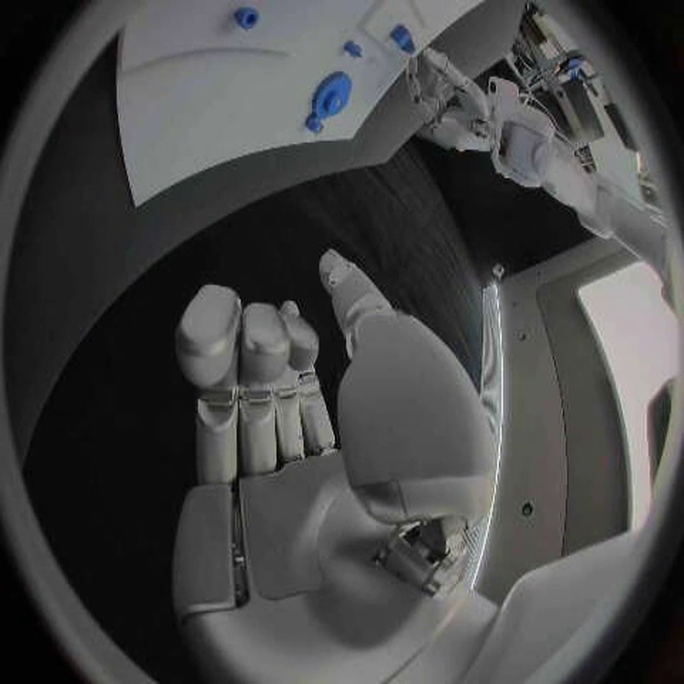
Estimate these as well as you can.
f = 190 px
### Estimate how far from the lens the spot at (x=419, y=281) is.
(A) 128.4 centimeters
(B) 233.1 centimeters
A

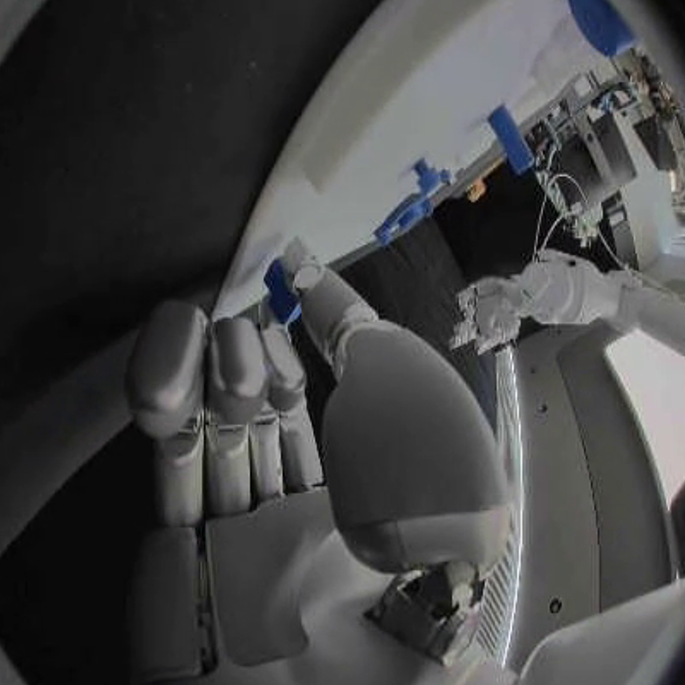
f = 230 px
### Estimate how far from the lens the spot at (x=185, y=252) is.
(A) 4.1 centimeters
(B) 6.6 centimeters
B

